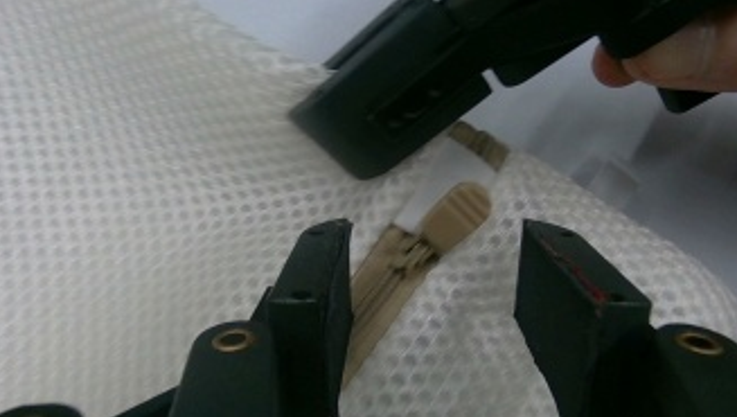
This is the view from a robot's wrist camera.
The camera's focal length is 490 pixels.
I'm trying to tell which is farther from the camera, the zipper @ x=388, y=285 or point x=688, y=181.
point x=688, y=181
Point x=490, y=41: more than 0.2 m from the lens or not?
No.
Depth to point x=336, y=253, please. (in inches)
3.4
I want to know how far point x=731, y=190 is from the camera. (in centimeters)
16.6
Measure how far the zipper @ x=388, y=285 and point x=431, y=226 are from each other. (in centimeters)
1.9
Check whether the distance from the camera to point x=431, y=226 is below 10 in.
Yes.
